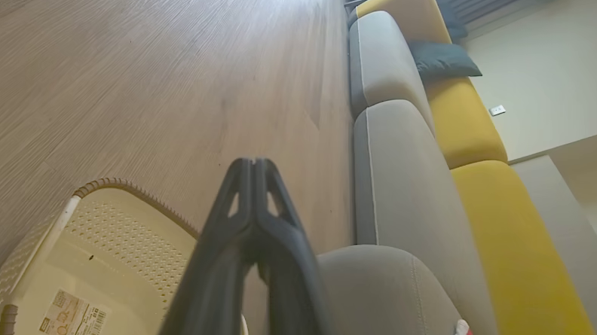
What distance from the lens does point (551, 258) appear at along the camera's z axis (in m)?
1.671

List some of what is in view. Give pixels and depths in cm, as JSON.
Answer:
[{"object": "yellow back cushions", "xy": [506, 239], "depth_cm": 176.4}]

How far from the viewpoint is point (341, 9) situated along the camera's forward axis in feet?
9.693

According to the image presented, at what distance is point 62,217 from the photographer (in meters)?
0.347

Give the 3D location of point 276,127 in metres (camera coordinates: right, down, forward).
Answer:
(-0.077, -0.131, 1.202)

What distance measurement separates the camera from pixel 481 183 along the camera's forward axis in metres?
2.033

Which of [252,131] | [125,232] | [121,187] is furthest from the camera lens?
[252,131]

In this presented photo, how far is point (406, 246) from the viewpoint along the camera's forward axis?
50.53 inches

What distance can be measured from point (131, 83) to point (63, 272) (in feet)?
1.232

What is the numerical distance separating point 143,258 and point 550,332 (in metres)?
1.526

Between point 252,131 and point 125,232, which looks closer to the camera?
point 125,232

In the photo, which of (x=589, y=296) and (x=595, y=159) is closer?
(x=589, y=296)

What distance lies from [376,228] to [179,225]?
3.316ft

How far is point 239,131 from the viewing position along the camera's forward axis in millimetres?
992

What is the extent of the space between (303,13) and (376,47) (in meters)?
0.616

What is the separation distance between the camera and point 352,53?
248.1 cm

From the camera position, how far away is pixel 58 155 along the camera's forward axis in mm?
521

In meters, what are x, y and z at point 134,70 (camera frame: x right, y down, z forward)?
(-0.338, -0.198, 0.708)
